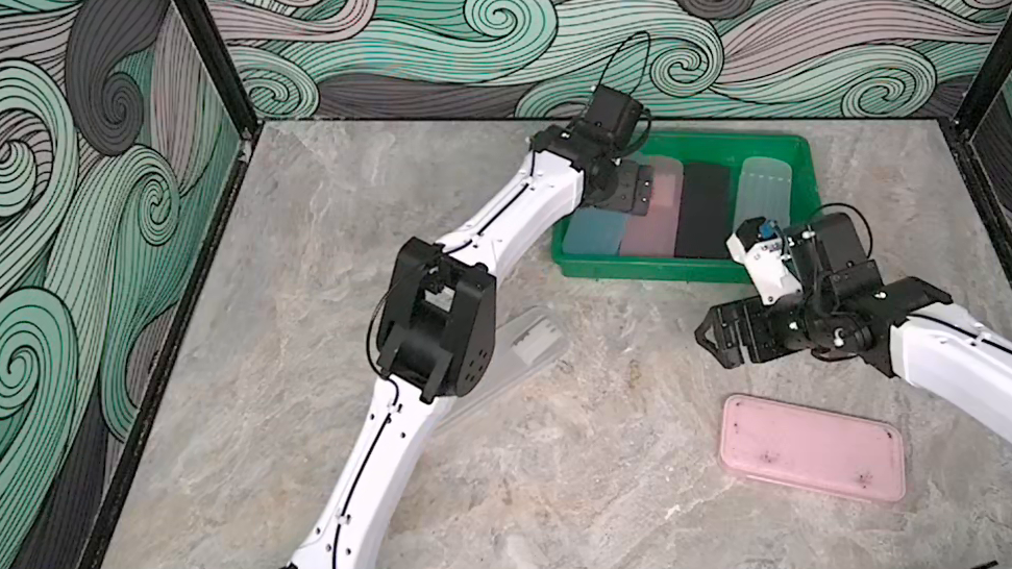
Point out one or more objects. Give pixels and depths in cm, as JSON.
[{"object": "pink flat lidded box", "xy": [856, 456], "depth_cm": 85.5}, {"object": "black pencil case", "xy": [705, 208], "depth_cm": 110.6}]
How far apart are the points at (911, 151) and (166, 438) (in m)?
1.124
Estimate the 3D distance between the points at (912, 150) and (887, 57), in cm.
15.3
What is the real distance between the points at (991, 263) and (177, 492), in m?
1.088
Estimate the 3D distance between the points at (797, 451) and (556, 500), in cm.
27.8
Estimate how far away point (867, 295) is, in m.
0.654
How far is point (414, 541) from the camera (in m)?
0.826
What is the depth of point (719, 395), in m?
0.934
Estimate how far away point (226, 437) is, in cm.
90.3
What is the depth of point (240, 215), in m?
1.117
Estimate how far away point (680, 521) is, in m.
0.841
